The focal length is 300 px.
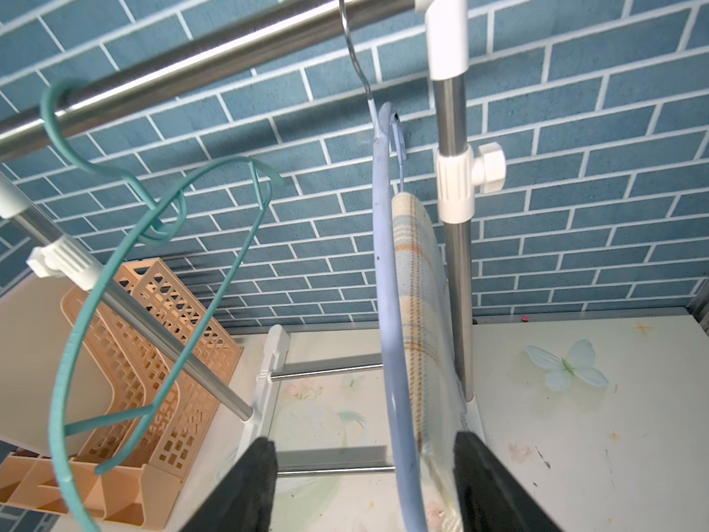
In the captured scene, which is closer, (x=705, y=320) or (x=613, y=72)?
(x=613, y=72)

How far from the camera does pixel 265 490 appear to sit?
0.083 metres

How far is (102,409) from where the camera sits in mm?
559

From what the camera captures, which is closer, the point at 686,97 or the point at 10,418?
the point at 686,97

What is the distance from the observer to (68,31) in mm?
384

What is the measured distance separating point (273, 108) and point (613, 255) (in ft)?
1.876

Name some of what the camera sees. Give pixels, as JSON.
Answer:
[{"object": "scarf", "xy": [414, 286]}, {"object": "blue hanger", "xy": [387, 299]}]

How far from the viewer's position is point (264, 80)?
1.295ft

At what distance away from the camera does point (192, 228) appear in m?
0.578

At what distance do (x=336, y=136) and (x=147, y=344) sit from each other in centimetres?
50.5

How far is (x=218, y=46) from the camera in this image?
0.580 ft

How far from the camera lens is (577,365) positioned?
495mm

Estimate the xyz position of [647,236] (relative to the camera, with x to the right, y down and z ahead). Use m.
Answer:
(0.452, -0.042, 0.458)

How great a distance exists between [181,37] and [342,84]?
0.655 ft

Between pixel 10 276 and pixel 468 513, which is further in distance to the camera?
pixel 10 276

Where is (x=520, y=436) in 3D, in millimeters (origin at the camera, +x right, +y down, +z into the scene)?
(252, 242, 446)

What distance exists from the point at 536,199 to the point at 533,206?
1.3cm

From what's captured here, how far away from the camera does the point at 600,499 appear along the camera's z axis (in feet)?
1.227
